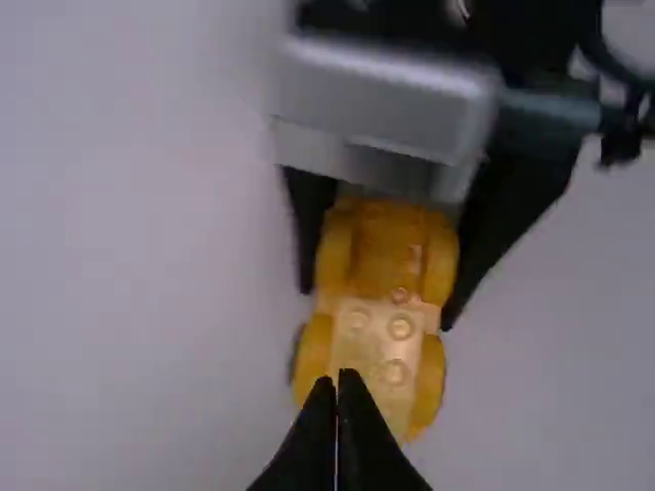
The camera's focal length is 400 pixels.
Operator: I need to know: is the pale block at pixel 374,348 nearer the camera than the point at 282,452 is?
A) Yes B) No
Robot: B) No
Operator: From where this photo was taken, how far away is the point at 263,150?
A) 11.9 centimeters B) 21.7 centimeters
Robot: B) 21.7 centimeters
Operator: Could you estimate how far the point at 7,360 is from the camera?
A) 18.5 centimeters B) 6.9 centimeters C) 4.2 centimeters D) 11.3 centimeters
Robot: A) 18.5 centimeters
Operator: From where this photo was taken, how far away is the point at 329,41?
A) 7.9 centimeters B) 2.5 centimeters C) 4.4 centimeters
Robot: A) 7.9 centimeters
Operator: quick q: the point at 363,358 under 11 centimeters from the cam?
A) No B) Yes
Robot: A) No
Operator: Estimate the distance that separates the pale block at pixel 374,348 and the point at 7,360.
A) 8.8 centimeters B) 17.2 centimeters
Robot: B) 17.2 centimeters
